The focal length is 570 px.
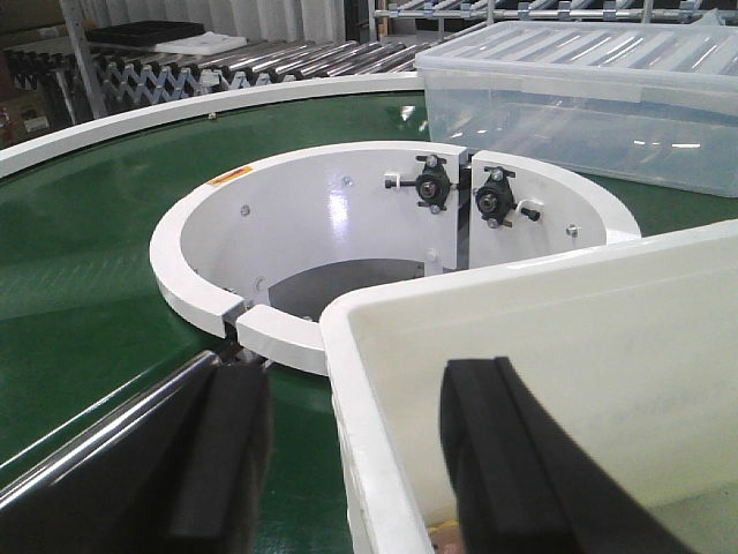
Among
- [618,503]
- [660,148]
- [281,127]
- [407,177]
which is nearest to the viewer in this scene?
[618,503]

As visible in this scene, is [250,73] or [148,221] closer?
[148,221]

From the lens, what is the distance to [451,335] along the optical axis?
0.303m

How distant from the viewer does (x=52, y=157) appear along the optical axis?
4.080 feet

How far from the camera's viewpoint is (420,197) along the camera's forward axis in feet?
3.362

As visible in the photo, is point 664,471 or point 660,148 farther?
point 660,148

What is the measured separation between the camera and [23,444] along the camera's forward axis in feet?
1.732

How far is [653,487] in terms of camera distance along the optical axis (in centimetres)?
40.5

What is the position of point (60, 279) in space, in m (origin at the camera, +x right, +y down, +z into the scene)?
(-0.400, 0.038, 0.787)

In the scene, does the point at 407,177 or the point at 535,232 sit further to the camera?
the point at 407,177

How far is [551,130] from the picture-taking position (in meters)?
0.957

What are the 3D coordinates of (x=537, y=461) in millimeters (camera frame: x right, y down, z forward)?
(27, 31, 85)

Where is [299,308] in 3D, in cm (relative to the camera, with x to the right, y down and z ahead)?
(-9.8, 10.4, 104.1)

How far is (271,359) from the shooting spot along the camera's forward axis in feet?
1.916

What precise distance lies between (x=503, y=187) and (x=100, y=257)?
2.070 ft

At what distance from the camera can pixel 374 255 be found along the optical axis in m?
1.131

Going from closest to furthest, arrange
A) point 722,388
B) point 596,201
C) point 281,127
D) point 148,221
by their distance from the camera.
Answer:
point 722,388 → point 596,201 → point 148,221 → point 281,127

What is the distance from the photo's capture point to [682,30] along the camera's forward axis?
41.61 inches

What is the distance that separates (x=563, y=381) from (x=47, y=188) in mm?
1057

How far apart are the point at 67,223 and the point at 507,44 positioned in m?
0.853

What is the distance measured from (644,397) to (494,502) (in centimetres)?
32.9

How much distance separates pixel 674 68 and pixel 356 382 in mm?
822

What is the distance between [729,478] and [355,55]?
1.976 m
